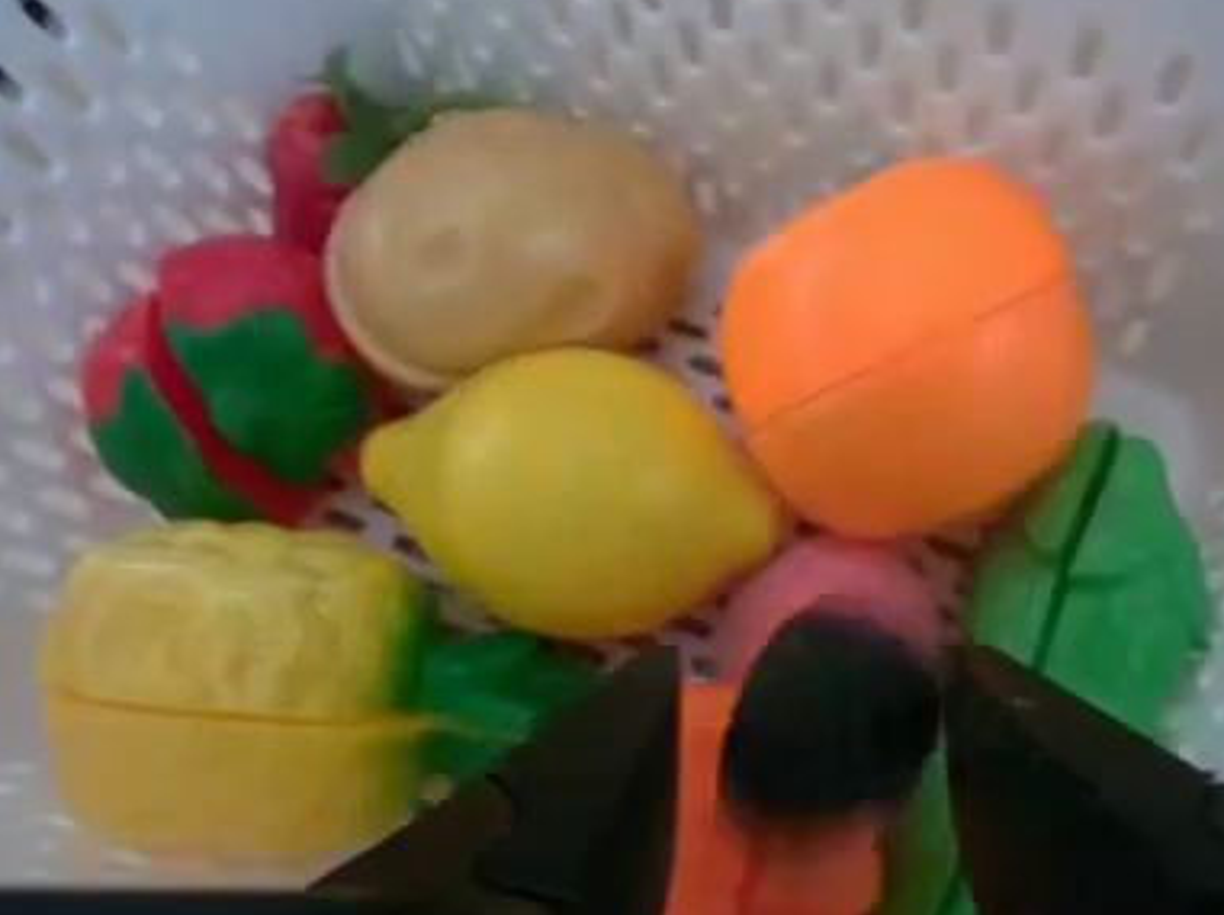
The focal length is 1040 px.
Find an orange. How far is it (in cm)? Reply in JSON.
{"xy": [904, 338], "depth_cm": 13.0}
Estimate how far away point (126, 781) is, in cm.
11.7
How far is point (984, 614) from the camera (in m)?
0.142
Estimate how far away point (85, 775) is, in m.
0.117
